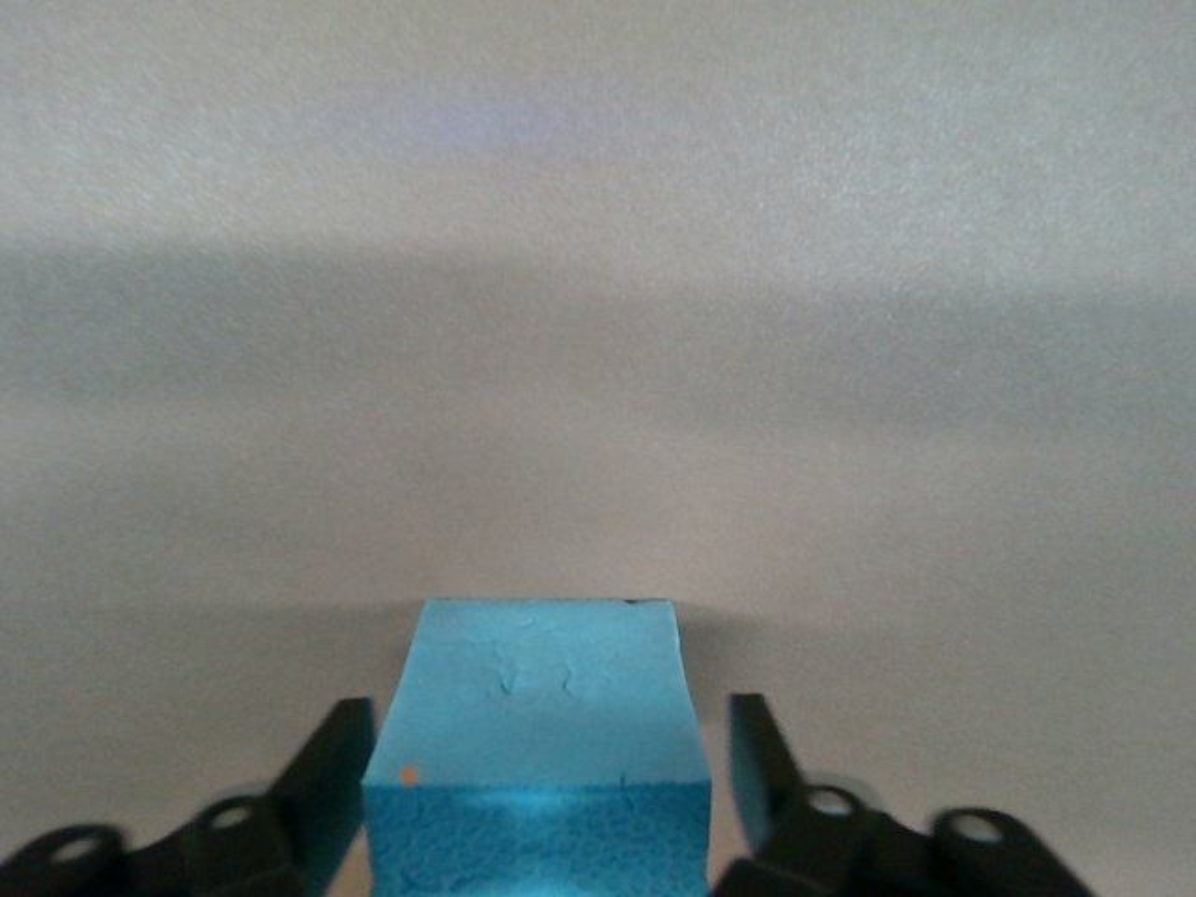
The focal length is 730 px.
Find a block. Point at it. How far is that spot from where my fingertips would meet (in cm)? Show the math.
Where the fingertips would meet: at (554, 714), depth: about 16.4 cm
Block: at (537, 765), depth: about 11.8 cm
Ahead = object depth - fingertip depth = 11.8 - 16.4 = -4.6 cm
Right of the fingertips: about 0.0 cm
Down from the fingertips: about -0.8 cm
Straight-line distance = sqrt(ahead^2 + right^2 + down^2) = sqrt((-4.6)^2 + 0.0^2 + (-0.8)^2) = 4.7 cm
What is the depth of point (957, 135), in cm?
14.8
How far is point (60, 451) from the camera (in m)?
0.159
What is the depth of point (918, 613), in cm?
17.7
